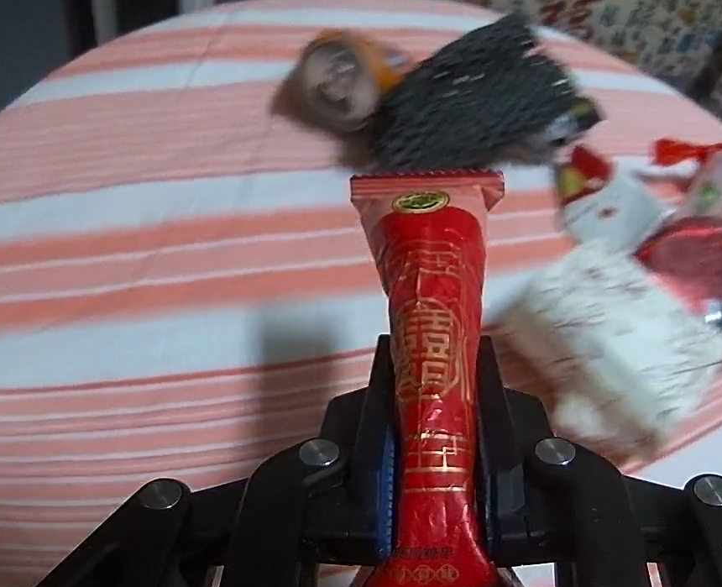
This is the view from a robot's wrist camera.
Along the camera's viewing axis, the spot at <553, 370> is 0.18 m out.
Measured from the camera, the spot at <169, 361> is 0.19 m away.
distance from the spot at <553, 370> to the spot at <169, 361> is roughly 0.15 m
